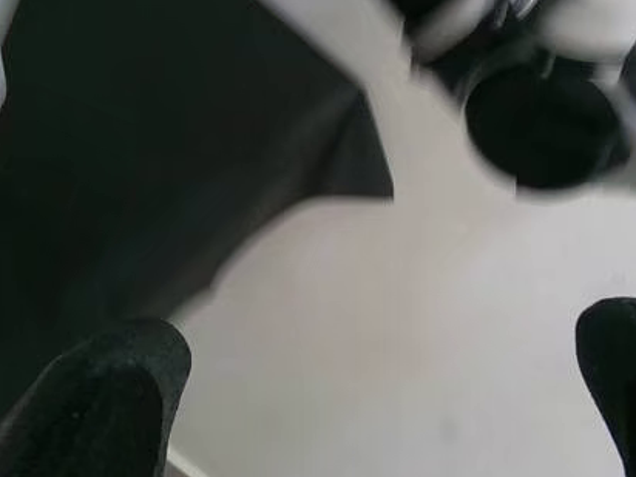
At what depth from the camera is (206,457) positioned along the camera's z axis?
2.988 ft

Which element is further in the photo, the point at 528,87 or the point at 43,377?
the point at 528,87

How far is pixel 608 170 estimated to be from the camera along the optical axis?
270 millimetres

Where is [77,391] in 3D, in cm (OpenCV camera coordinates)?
(-2.8, 1.8, 7.3)

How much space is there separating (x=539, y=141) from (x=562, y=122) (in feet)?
0.040

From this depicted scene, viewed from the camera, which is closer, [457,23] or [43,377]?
[43,377]

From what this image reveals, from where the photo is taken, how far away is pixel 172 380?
9.0 centimetres

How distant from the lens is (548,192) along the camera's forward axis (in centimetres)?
28.0

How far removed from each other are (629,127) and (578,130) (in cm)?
2.0

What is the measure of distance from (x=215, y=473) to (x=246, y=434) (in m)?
0.104

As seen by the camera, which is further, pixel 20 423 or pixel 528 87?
pixel 528 87

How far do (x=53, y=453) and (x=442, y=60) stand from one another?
25.6 centimetres

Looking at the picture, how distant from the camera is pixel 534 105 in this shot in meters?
0.266

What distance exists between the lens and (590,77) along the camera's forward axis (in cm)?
25.8

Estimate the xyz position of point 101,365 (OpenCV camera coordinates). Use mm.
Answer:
(-26, 15, 77)

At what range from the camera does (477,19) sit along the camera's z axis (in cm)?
27.1

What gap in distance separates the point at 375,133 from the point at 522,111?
0.312m

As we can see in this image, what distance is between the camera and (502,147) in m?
0.280

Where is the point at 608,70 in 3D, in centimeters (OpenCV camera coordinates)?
(12.0, -7.0, 25.9)

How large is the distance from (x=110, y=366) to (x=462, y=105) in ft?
0.790

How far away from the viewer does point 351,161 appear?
59.4 centimetres
